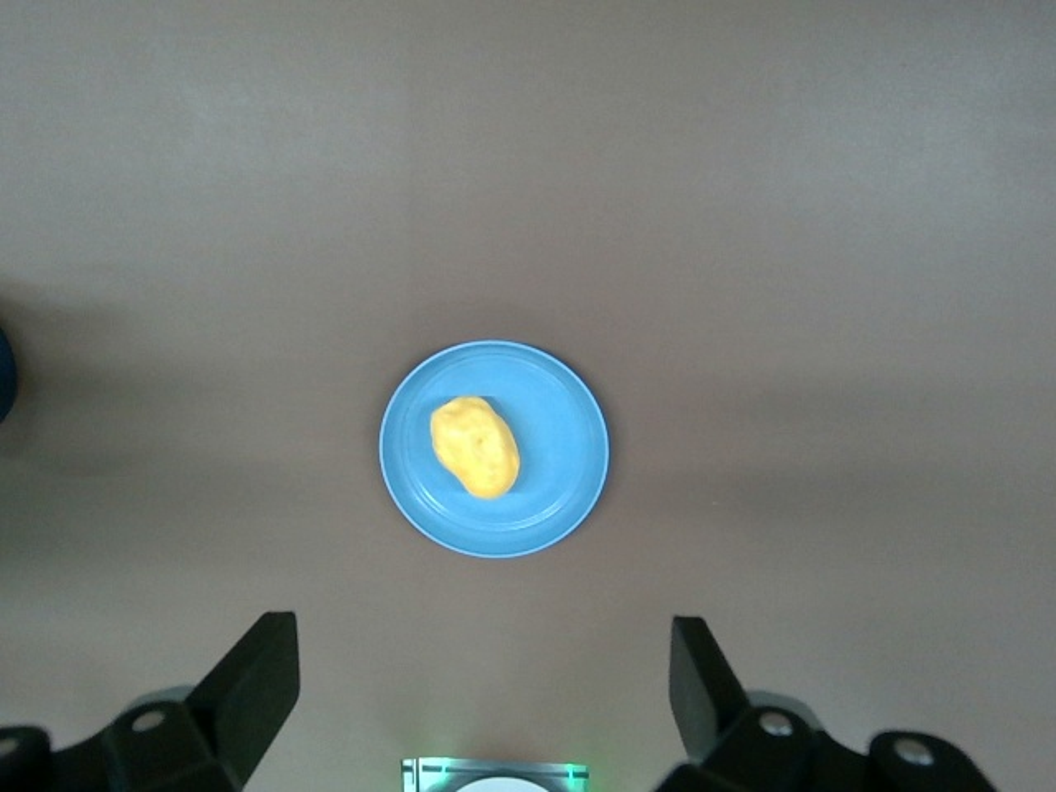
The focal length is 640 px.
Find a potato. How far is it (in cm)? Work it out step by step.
Pixel: (476, 447)
Edge pixels: (439, 406), (513, 484)
Size in the image = √((513 - 439)² + (484 - 406)²) = 108 px
Actual size ≈ 8.8 cm
Depth = focal length × actual size / size in the image = 640 × 8.8 / 108 = 52.1 cm
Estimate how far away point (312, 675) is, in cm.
63.8
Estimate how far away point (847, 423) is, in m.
0.561
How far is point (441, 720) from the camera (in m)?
0.646
